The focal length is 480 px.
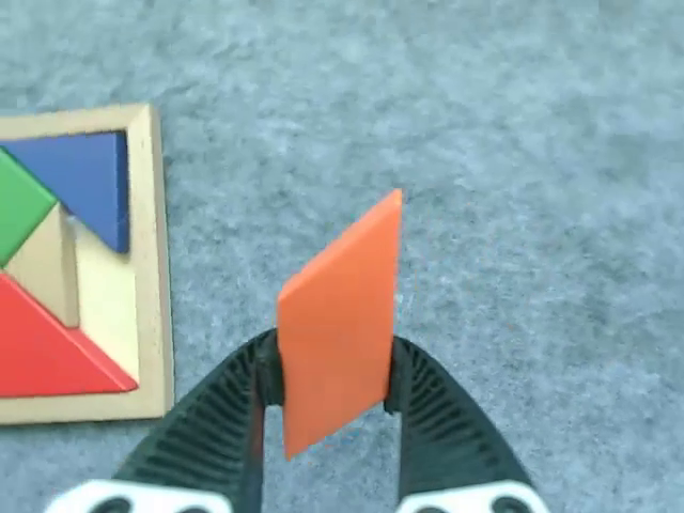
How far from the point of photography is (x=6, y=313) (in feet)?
0.60

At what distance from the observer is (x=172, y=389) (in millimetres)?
180

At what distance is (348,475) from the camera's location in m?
0.17

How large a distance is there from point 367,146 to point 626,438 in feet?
0.46

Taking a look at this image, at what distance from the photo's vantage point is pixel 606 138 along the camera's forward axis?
17.4 centimetres

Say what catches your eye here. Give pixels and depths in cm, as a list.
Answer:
- tray [153,268]: 18.0 cm

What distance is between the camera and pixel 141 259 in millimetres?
181

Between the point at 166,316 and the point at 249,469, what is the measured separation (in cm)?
11.0

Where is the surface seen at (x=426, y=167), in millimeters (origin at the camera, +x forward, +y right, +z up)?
(180, 27, 33)

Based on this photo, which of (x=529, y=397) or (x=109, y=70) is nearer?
(x=529, y=397)

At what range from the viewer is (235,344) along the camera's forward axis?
0.18 metres

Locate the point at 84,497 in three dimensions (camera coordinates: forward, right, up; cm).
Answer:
(6.9, -3.9, -3.5)

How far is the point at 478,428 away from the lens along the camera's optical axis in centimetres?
9.2

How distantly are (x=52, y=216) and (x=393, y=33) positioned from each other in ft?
0.48

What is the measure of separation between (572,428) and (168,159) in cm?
18.0

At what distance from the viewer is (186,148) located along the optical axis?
0.623 ft
